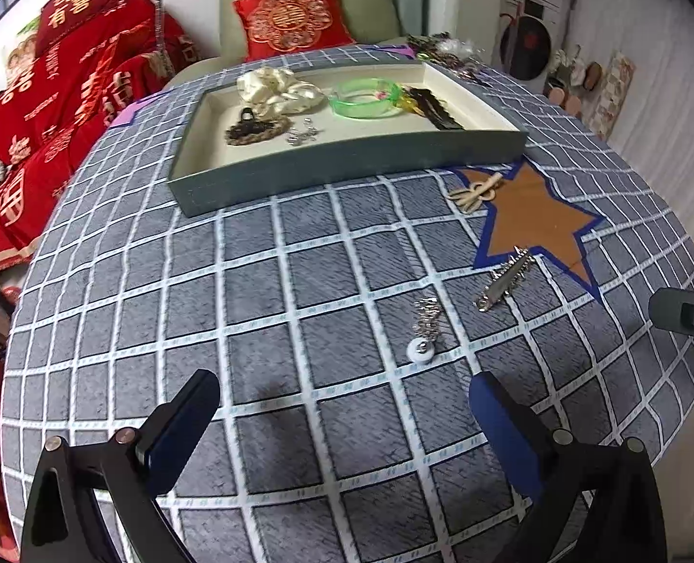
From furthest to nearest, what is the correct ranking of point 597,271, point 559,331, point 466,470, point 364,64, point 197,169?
point 364,64
point 197,169
point 597,271
point 559,331
point 466,470

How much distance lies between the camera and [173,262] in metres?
0.173

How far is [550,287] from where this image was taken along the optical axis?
0.513 feet

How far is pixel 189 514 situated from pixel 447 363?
5.74 inches

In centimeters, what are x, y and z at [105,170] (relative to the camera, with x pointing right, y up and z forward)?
(-30.3, 14.2, 26.5)

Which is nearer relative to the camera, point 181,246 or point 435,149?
point 181,246

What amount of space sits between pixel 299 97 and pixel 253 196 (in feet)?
0.487

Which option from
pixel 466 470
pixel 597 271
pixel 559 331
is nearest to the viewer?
pixel 466 470

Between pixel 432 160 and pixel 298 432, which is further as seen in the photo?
pixel 432 160

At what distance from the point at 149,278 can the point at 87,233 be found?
0.124 m

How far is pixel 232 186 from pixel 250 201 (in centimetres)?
1.9

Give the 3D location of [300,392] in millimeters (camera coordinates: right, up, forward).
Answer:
(-21, -51, 129)

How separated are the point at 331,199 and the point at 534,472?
185 mm

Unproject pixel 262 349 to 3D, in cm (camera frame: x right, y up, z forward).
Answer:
(-4.2, -3.4, 14.1)

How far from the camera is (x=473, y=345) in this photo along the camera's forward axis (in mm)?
138

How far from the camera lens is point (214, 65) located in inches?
28.17

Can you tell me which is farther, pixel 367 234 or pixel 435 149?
pixel 435 149

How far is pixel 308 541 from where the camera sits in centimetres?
9.0

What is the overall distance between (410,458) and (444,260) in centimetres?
10.9

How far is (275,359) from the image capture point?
0.139 metres

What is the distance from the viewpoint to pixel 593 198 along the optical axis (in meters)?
0.208

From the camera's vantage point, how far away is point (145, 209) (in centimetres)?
20.7

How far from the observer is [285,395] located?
0.129m
